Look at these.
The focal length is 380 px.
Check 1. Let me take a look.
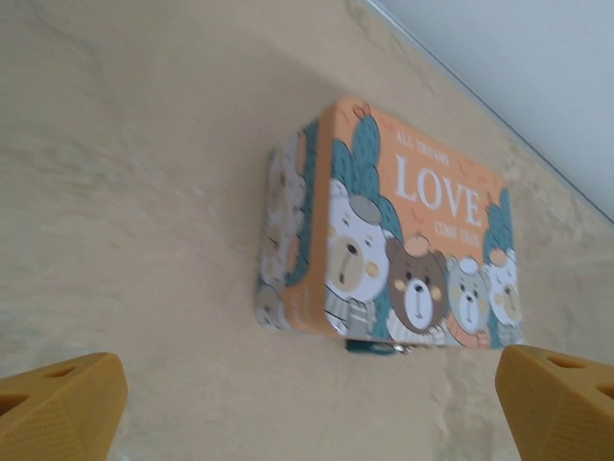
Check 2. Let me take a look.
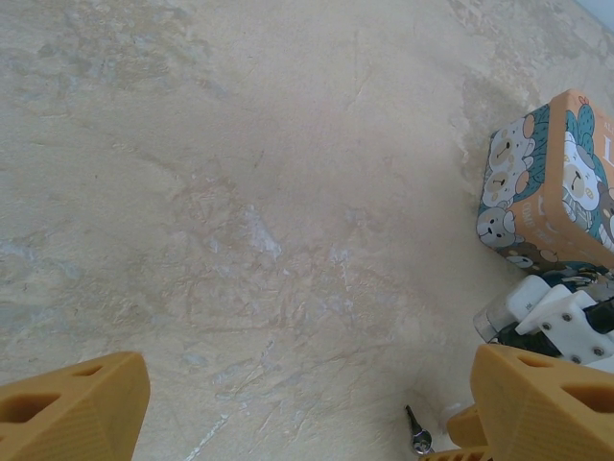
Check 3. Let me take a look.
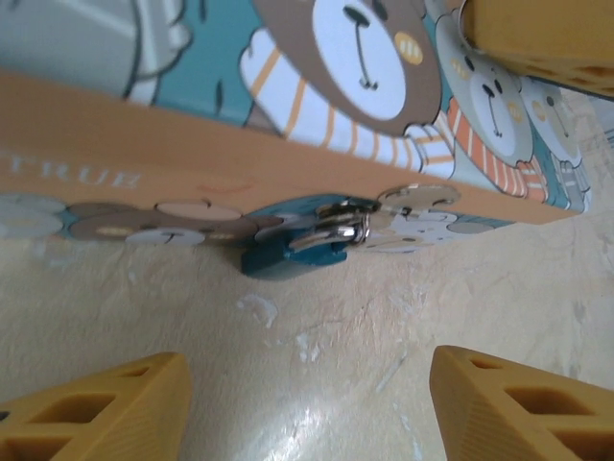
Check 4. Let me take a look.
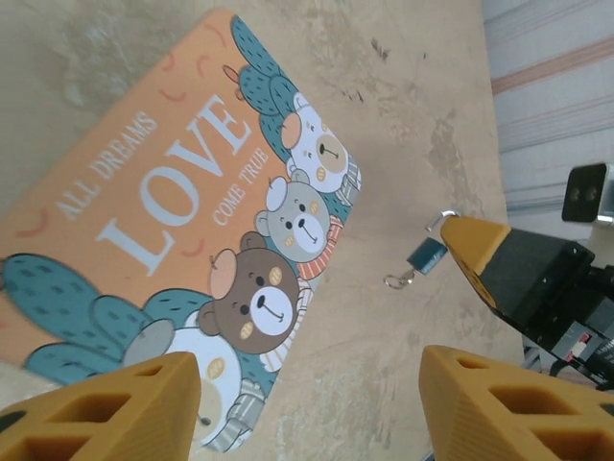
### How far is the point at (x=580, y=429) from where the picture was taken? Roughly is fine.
About 57 mm from the camera.

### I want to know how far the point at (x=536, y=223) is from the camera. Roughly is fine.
Maybe 647 mm.

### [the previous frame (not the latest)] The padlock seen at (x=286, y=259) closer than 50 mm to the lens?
No.

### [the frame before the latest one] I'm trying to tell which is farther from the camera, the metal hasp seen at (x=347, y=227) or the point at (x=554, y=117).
The point at (x=554, y=117), it's more distant.

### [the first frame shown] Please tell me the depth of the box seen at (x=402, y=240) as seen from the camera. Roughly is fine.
Its depth is about 207 mm.

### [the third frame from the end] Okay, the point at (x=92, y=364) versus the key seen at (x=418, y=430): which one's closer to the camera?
Pretty sure it's the point at (x=92, y=364).

